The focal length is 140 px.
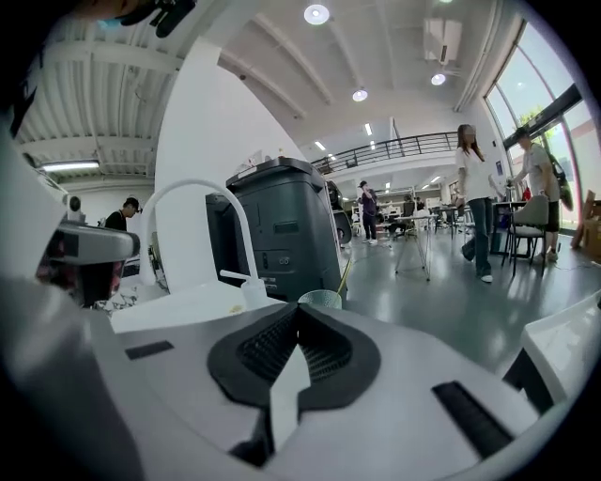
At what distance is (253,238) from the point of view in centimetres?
74.7

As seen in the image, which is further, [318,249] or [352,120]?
[352,120]

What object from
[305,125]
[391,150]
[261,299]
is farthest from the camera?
[305,125]

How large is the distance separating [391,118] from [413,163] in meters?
1.835

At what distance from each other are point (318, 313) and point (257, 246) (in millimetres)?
692

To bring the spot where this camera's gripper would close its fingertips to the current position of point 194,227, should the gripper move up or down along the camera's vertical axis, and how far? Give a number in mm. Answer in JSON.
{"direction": "up", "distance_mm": 94}

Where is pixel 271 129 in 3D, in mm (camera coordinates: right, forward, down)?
(-545, 2333, -2068)

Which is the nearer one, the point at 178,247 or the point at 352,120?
the point at 178,247

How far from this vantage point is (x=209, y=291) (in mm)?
520

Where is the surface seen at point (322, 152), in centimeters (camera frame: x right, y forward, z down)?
(97.6, 561.6, -363.9)

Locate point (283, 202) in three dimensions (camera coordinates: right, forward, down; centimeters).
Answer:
(-8.1, 66.0, -16.1)

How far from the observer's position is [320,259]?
68.8cm

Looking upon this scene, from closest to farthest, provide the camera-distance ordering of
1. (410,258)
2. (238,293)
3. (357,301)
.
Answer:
(238,293), (357,301), (410,258)

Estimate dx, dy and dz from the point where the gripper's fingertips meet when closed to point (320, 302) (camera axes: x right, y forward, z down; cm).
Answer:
(4.6, 14.9, 7.3)

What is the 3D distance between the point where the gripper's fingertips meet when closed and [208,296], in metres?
0.548

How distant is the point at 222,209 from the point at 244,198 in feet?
1.247

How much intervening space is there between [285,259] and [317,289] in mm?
218

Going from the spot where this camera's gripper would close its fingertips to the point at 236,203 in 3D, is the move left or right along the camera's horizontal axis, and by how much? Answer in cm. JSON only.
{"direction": "left", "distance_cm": 12.7}

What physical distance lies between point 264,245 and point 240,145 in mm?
1749

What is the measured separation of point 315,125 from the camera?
4.749m

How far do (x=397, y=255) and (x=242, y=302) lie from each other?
253.5 cm

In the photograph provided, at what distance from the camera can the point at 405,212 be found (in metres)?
2.941

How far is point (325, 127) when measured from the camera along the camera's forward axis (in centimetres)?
469.2

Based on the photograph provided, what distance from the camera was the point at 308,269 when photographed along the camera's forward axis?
0.661 m

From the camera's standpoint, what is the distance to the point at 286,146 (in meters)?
2.705

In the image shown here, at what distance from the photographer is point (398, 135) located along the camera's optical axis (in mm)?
3808

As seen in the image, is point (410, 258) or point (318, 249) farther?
point (410, 258)
